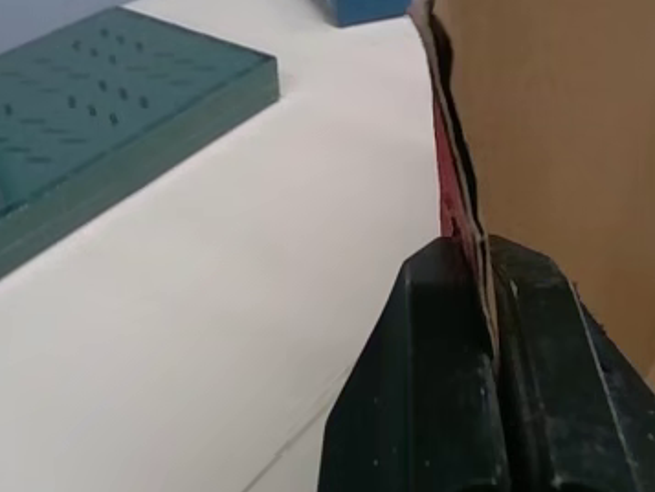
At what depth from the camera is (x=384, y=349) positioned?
0.233 feet

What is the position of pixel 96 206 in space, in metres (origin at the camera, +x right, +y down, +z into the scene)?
(-0.114, -0.020, 0.374)

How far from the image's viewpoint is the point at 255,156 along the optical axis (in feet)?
1.341

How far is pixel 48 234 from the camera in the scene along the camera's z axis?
0.357 m

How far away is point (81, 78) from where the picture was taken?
1.427ft

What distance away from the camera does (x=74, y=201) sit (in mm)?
363

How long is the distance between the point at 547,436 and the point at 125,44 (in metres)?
0.454

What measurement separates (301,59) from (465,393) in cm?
45.4

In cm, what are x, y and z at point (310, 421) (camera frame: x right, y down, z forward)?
(-0.5, 6.4, 27.1)

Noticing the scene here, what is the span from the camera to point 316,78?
1.552ft

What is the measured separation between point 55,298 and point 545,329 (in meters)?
0.300

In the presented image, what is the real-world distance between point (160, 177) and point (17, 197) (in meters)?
0.077

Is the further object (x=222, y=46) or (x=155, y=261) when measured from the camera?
(x=222, y=46)

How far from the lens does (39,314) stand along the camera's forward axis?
0.327 metres

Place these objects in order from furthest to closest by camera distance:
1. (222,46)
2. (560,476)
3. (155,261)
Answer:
1. (222,46)
2. (155,261)
3. (560,476)

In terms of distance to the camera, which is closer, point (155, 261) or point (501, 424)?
point (501, 424)

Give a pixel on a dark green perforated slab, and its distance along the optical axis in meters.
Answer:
(37, 136), 0.386 meters

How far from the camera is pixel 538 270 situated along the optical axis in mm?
77
